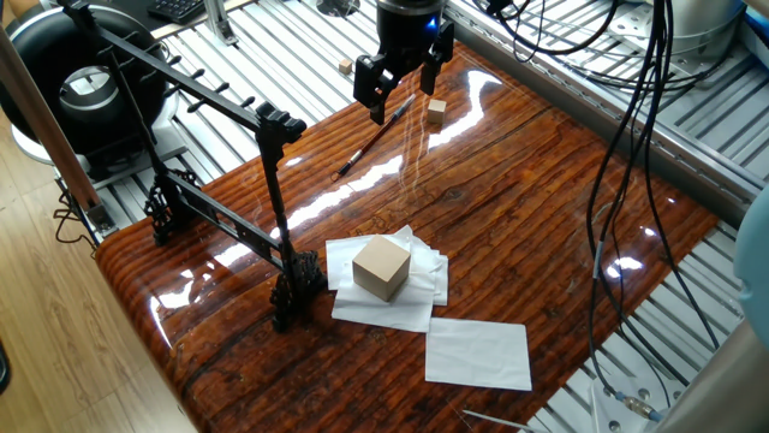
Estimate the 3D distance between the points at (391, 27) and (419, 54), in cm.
7.0
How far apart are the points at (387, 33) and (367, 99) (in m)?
0.08
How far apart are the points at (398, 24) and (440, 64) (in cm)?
12.6
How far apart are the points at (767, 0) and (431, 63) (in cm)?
39.8
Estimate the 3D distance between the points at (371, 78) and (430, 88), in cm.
13.0
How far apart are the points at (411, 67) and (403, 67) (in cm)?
2.7
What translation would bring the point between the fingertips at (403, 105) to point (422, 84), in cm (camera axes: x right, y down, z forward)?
2.7, -3.1, 1.6
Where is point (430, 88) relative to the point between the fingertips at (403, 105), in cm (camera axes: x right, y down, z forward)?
3.7, -2.4, 0.5
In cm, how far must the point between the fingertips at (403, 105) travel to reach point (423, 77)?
4.8
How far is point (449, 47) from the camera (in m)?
0.71
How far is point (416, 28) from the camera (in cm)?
61.1
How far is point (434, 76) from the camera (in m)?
0.73
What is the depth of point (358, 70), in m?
0.65
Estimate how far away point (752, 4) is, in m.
0.36
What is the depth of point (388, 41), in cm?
63.3
